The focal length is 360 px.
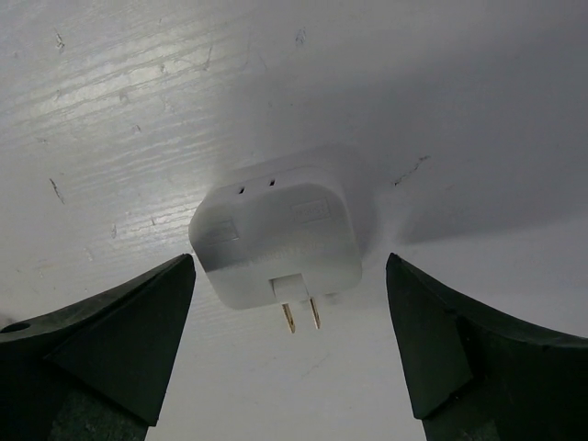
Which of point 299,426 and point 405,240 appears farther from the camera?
point 299,426

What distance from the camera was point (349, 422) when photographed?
227 millimetres

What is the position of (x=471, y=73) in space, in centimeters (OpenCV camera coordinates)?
(6.0, -5.1, 12.6)

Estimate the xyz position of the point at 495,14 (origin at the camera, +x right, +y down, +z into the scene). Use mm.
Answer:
(64, -67, 117)

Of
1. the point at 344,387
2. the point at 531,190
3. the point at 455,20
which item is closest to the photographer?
the point at 455,20

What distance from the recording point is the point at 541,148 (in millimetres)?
138

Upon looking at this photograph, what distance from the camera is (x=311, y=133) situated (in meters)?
0.139

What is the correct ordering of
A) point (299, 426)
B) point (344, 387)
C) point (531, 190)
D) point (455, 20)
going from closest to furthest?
point (455, 20), point (531, 190), point (344, 387), point (299, 426)

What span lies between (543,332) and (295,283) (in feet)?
0.303

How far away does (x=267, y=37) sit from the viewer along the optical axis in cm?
12.4

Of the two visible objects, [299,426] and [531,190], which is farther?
[299,426]

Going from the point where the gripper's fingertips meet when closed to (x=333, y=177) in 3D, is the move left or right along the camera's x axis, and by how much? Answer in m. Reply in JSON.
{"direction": "right", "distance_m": 0.018}

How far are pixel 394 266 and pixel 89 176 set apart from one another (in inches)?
5.14

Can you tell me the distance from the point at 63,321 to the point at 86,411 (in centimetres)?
2.0

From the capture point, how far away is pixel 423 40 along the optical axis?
122mm

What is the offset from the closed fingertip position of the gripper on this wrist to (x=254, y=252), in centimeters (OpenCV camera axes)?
(-1.3, -0.5, -0.8)

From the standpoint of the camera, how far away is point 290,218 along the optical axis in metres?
0.134

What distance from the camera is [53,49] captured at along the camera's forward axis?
0.128m

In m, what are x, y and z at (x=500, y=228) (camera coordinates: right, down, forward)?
(0.086, 0.004, 0.156)

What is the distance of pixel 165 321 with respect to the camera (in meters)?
0.118

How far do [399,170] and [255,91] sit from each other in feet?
0.208

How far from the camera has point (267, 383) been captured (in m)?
0.212

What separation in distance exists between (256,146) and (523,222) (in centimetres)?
11.7

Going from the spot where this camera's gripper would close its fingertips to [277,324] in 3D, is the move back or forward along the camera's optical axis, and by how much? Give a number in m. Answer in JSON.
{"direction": "forward", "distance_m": 0.039}

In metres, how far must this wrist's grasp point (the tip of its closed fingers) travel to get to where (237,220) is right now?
0.029

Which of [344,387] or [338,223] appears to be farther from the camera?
[344,387]

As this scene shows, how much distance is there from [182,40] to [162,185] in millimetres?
58
